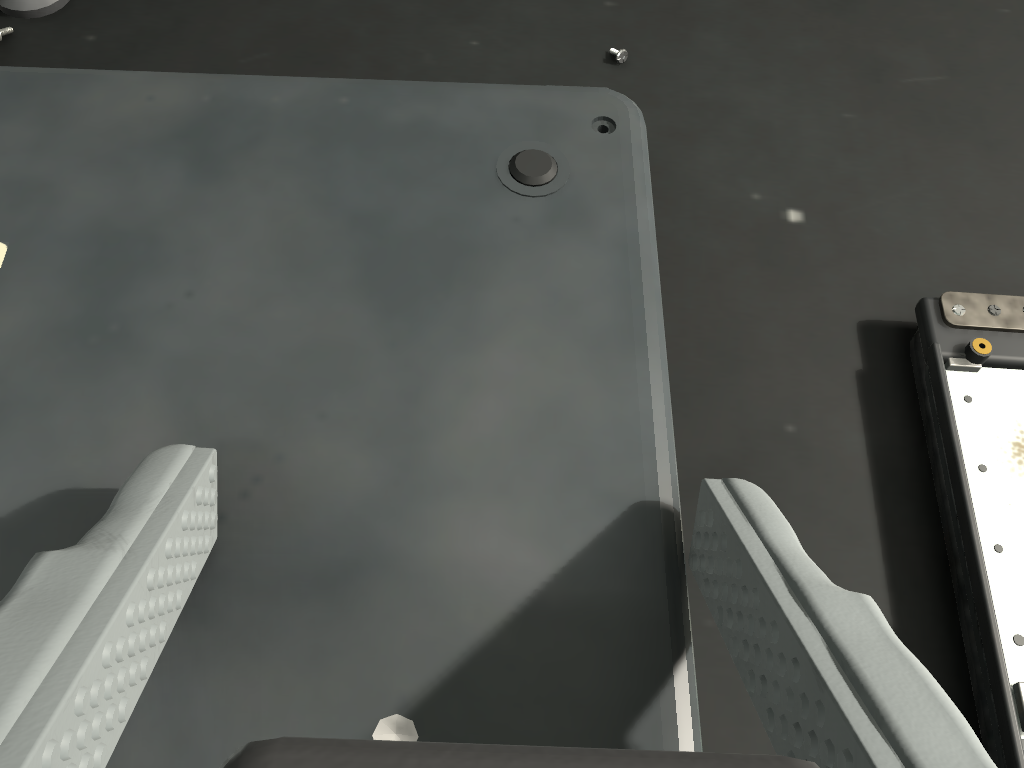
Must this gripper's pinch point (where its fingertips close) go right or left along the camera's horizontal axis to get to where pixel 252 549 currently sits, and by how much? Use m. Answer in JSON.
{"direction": "left", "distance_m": 0.035}

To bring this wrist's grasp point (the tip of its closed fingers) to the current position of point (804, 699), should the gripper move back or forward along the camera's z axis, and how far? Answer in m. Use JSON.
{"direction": "back", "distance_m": 0.050}

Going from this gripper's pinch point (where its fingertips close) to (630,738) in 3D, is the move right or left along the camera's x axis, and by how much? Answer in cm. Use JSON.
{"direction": "right", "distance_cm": 2.7}

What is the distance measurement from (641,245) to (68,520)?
4.75 inches

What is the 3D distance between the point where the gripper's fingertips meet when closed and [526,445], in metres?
0.018

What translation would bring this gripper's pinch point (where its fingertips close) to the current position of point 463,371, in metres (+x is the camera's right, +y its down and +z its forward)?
(0.000, -0.023, 0.018)

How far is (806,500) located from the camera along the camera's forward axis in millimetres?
241

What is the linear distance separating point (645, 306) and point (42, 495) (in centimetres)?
11.6

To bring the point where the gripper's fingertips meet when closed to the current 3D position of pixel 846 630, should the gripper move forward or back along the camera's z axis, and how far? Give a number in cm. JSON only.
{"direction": "back", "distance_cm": 4.5}

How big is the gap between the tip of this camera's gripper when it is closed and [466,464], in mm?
11

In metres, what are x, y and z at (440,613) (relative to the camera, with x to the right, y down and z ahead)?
(-0.012, 0.038, 0.161)

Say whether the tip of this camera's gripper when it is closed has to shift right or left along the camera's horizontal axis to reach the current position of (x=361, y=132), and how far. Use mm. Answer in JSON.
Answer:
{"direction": "left", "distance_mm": 24}

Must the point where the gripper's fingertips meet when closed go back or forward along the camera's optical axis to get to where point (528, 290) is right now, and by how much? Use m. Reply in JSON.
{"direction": "forward", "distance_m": 0.028}

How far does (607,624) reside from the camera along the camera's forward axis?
0.161 m

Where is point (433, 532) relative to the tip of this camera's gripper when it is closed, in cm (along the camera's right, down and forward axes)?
(-0.5, 0.5, 0.1)

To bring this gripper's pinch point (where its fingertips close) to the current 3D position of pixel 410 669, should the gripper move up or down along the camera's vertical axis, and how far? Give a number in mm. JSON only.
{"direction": "down", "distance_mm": 25}

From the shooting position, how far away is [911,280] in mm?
278

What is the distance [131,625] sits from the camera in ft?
0.385

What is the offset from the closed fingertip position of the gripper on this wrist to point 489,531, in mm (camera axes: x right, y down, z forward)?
(5, 4, 2)

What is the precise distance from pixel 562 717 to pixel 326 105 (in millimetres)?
141
